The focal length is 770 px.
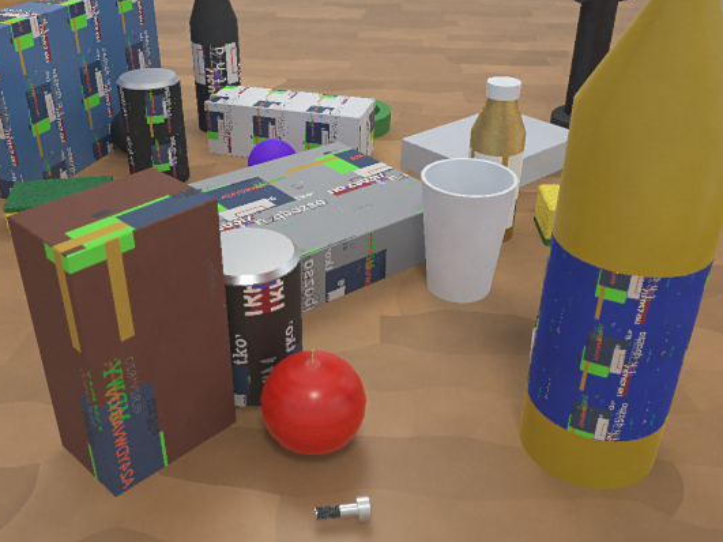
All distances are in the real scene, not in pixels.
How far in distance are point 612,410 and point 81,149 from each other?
680mm

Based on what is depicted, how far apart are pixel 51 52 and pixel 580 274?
63.9cm

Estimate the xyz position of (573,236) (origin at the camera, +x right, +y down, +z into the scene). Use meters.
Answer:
(0.115, -0.019, 0.425)

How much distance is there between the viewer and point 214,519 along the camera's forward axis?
18.10 inches

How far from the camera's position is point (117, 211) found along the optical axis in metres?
0.428

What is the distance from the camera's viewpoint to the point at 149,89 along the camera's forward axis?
2.589ft

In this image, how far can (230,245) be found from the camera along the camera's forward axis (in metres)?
0.523

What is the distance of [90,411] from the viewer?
445 mm

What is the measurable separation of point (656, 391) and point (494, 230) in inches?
8.47

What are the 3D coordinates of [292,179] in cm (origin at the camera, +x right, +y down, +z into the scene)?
(-6.8, -9.0, 75.4)

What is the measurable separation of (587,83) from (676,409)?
0.268 m

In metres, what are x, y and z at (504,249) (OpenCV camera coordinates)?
(0.138, -0.020, 0.752)

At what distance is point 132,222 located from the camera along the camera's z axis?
16.40 inches

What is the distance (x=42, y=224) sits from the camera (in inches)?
16.28

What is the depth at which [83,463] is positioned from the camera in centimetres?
49.1

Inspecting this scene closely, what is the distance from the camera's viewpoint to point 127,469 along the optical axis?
470 mm
